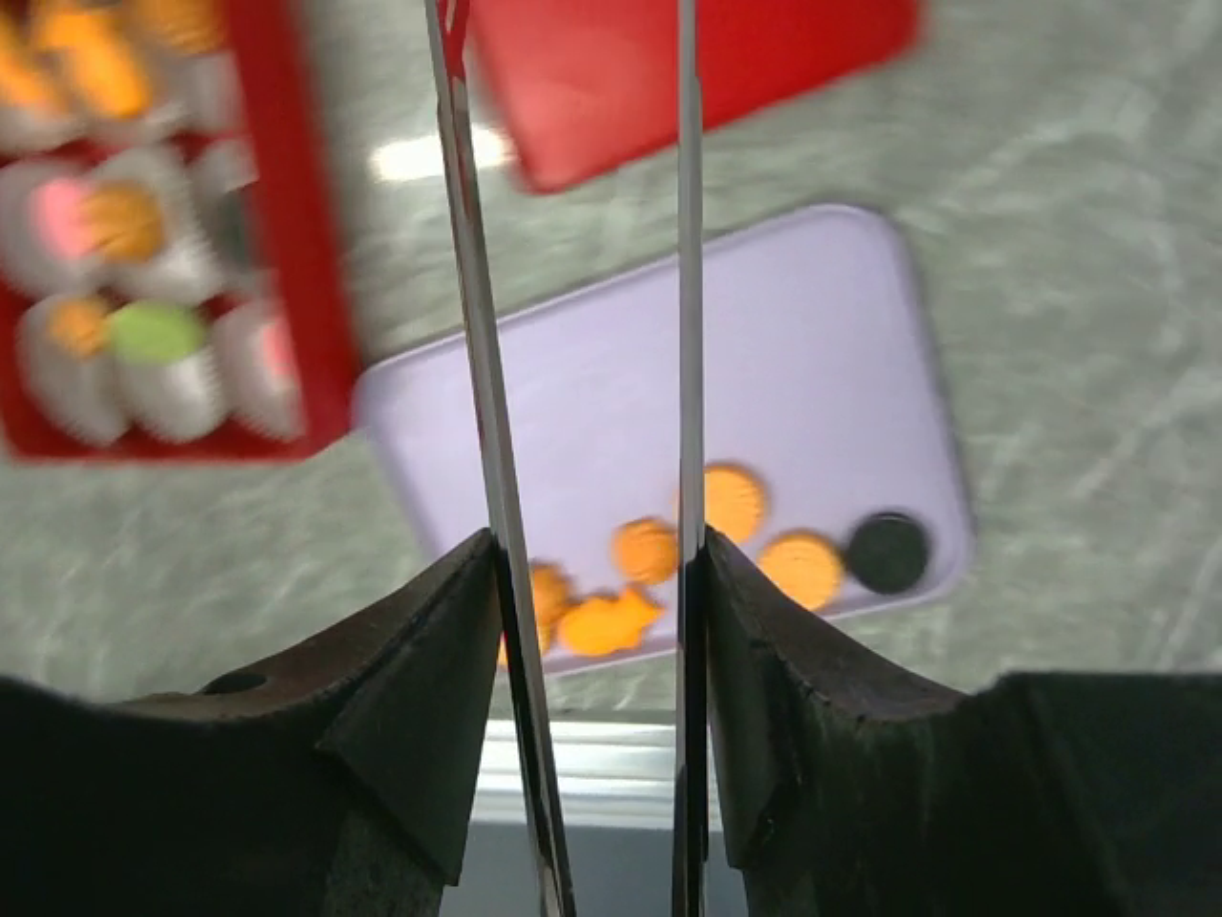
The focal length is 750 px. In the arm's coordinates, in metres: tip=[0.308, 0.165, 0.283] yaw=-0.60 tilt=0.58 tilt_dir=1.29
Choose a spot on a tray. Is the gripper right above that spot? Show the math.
Tray: pixel (821, 381)
Going straight down, the gripper lands at: (720, 330)
Error right in the image ≈ 0.054 m
Error up in the image ≈ -0.025 m
Image right, in the arm's axes = (cos(yaw), sin(yaw)) = (cos(-0.60), sin(-0.60)) = (0.825, -0.565)
Image up, in the arm's axes = (-sin(yaw), cos(yaw)) = (0.565, 0.825)
Move = error right · image right + error up · image up = 0.054 · (0.825, -0.565) + (-0.025) · (0.565, 0.825) = (0.030, -0.051) m
New position = tip + move = (0.308, 0.165) + (0.030, -0.051) = (0.338, 0.114) m
Distance to move = √(0.030² + (-0.051)²) = 0.059 m
Lined up (within 0.02 m)? 0.059 ≥ 0.02, so no
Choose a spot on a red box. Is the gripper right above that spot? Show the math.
Red box: pixel (294, 220)
Going straight down, the gripper lands at: (720, 330)
Error right in the image ≈ -0.211 m
Error up in the image ≈ 0.057 m
Image right, in the arm's axes = (cos(yaw), sin(yaw)) = (cos(-0.60), sin(-0.60)) = (0.825, -0.565)
Image up, in the arm's axes = (-sin(yaw), cos(yaw)) = (0.565, 0.825)
Move = error right · image right + error up · image up = -0.211 · (0.825, -0.565) + 0.057 · (0.565, 0.825) = (-0.142, 0.166) m
New position = tip + move = (0.308, 0.165) + (-0.142, 0.166) = (0.166, 0.331) m
Distance to move = √((-0.142)² + 0.166²) = 0.218 m
Lined up (within 0.02 m)? 0.218 ≥ 0.02, so no
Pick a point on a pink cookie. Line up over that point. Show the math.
Pink cookie: pixel (58, 199)
Going straight down, the gripper lands at: (720, 330)
Error right in the image ≈ -0.376 m
Error up in the image ≈ 0.068 m
Image right, in the arm's axes = (cos(yaw), sin(yaw)) = (cos(-0.60), sin(-0.60)) = (0.825, -0.565)
Image up, in the arm's axes = (-sin(yaw), cos(yaw)) = (0.565, 0.825)
Move = error right · image right + error up · image up = -0.376 · (0.825, -0.565) + 0.068 · (0.565, 0.825) = (-0.272, 0.269) m
New position = tip + move = (0.308, 0.165) + (-0.272, 0.269) = (0.036, 0.434) m
Distance to move = √((-0.272)² + 0.269²) = 0.383 m
Lined up before the move (within 0.02 m)? 0.383 ≥ 0.02, so no
